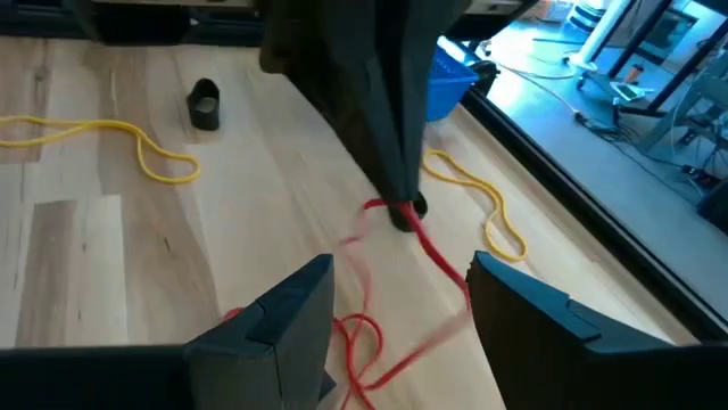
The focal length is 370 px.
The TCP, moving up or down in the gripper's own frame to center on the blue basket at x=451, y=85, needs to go 3.7 centimeters up.
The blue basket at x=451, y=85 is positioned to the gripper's right.
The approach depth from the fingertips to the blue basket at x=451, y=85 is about 29.0 centimeters.
